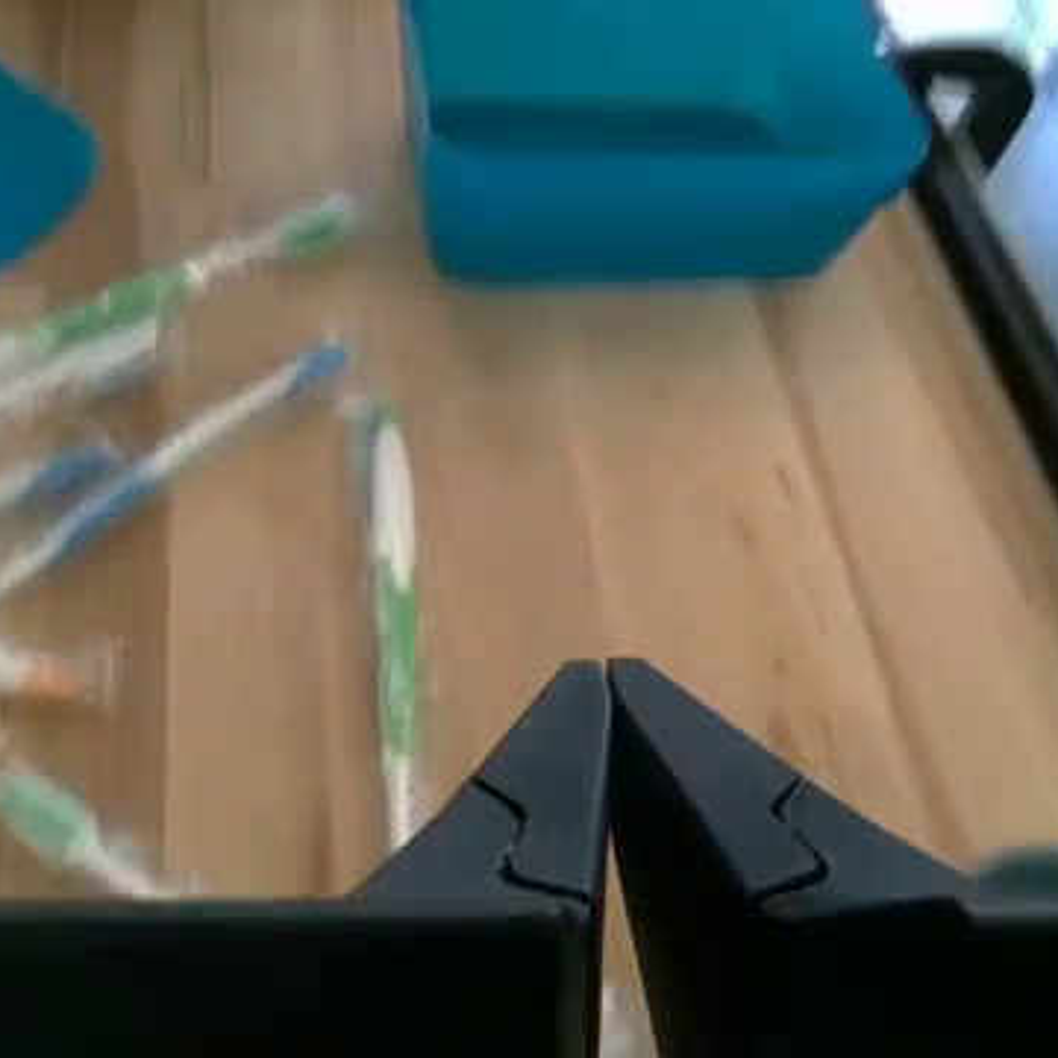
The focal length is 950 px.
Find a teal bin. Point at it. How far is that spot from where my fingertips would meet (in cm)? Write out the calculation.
Where the fingertips would meet: at (621, 691), depth ~ 10.9 cm
Teal bin: at (589, 119), depth ~ 42.4 cm
Ahead = object depth - fingertip depth = 42.4 - 10.9 = 31.5 cm
Right of the fingertips ~ 1.6 cm
Down from the fingertips ~ -20.2 cm
Total distance = sqrt(ahead**2 + right**2 + down**2) = sqrt(31.5**2 + 1.6**2 + (-20.2)**2) = 37.5 cm
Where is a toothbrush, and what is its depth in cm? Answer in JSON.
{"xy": [315, 365], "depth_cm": 32.0}
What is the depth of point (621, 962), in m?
0.258
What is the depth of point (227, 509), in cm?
30.3
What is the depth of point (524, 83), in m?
0.413
